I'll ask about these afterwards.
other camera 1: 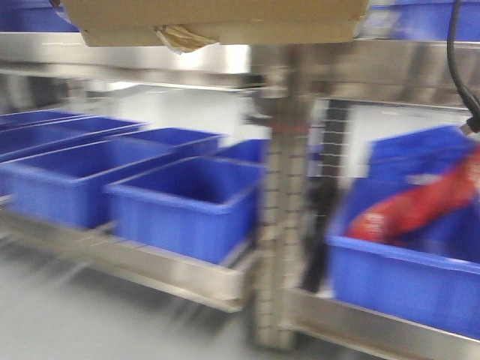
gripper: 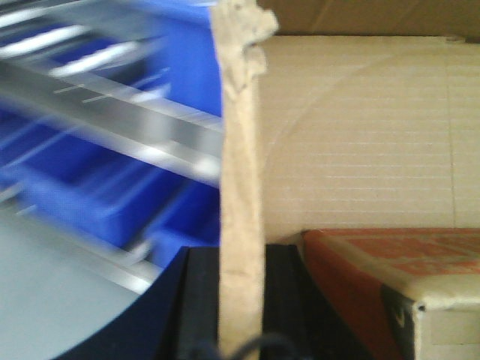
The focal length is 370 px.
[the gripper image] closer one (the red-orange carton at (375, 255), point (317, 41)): the red-orange carton at (375, 255)
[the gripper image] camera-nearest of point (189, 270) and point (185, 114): point (189, 270)
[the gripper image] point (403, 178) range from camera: 10.6 inches
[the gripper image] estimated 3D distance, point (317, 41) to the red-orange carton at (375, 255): 7.2 inches
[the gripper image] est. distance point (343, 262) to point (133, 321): 3.7 inches
